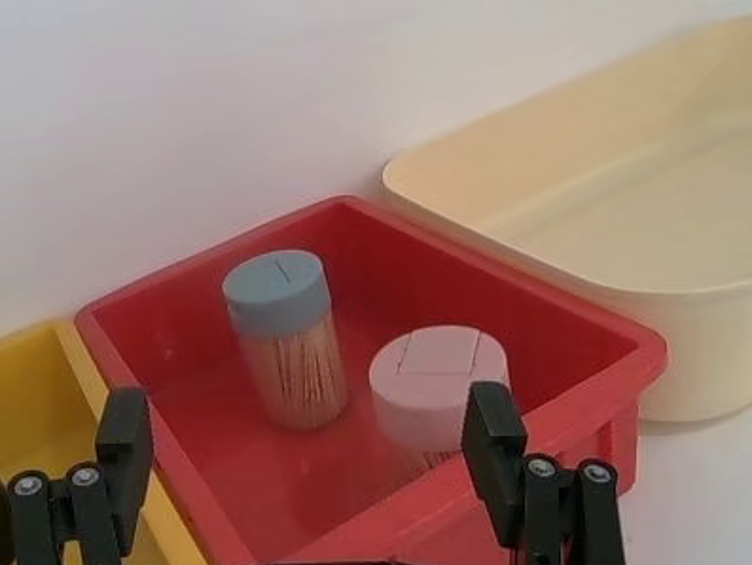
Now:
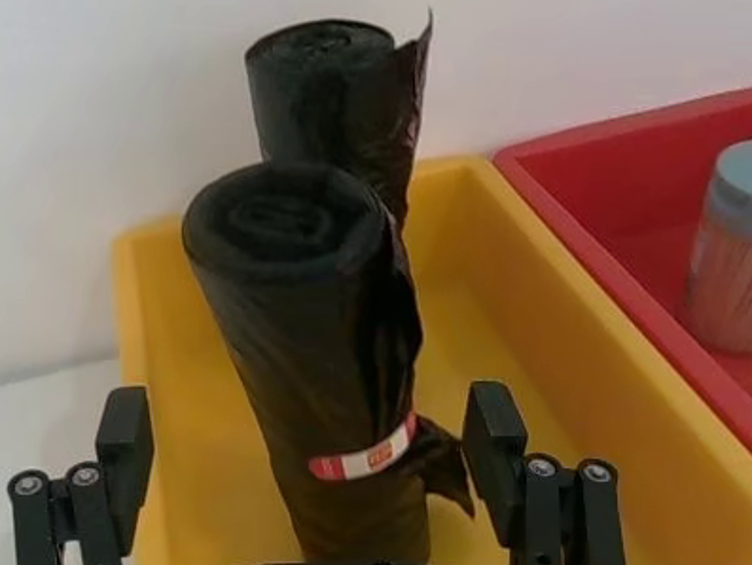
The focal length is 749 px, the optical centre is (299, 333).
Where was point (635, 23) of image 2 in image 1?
[161, 180]
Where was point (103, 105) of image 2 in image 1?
out of view
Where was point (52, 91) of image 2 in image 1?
out of view
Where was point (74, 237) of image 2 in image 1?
out of view
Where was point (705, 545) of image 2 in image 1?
out of view
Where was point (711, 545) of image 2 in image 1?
out of view
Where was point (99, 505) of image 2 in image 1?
on the gripper
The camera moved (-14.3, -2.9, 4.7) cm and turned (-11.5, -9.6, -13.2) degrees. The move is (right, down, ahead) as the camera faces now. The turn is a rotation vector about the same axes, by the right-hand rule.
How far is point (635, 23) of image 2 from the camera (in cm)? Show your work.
Match in image 1: (161, 180)
Lens distortion: small
With the camera's turn undone = (161, 180) rotated by (11.5, 9.6, 13.2) degrees = (341, 4)
Parallax in x = 341 - 635 = -294 px
Pixels from centre = 341 - 299 = 42 px
Depth = (focal length * move right - pixels from centre * move ahead) / parallax = (749 * (-14.3) - 42 * 4.7) / (-294) = (-10710.7 - 197.4) / (-294) = -10908.1 / (-294) = 37.1 cm
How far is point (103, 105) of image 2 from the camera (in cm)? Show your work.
Match in image 1: out of view, so can't triangulate
Depth: about 30.7 cm
